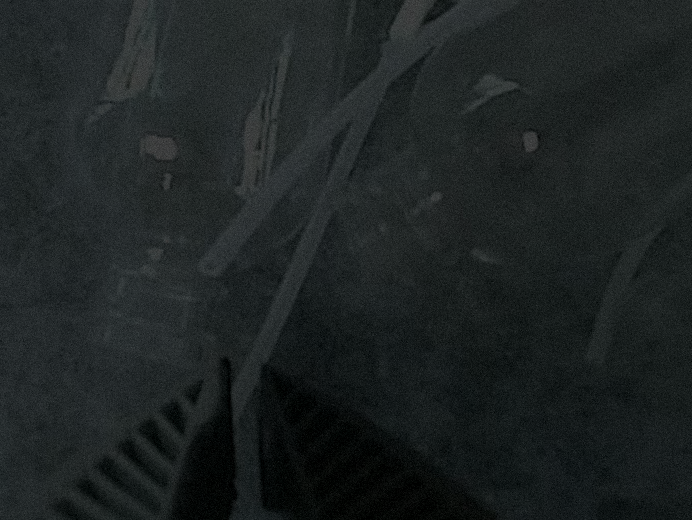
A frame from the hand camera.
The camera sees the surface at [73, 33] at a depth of 17.8 cm.
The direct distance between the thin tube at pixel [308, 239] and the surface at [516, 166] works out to 4.0 cm.
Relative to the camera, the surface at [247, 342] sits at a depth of 15.8 cm.
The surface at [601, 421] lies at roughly 15.2 cm from the camera.
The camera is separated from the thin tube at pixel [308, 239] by 16.2 cm.
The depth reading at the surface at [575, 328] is 15.7 cm.
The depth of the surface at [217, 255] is 16.2 cm.
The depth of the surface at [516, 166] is 16.6 cm.
